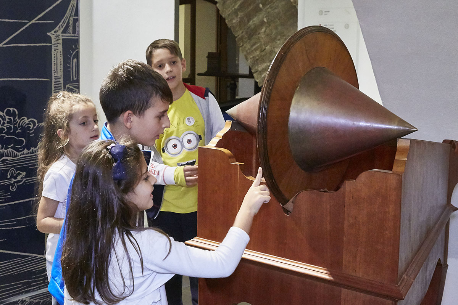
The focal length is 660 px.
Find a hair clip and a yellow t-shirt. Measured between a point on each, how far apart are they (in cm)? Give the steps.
Hair clip: at (118, 161), depth ≈ 157.3 cm
Yellow t-shirt: at (181, 152), depth ≈ 239.7 cm
Difference in the image plane ≈ 9.3 cm
Depth difference = 239.7 − 157.3 = 82.4 cm
Straight-line distance = √(difference in the image plane² + depth difference²) = √(9.3² + 82.4²) = 82.9 cm
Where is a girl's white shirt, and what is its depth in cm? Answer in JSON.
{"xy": [57, 194], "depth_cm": 216.7}
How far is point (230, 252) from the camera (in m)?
1.529
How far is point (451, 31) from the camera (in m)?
1.876
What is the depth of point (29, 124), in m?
3.085
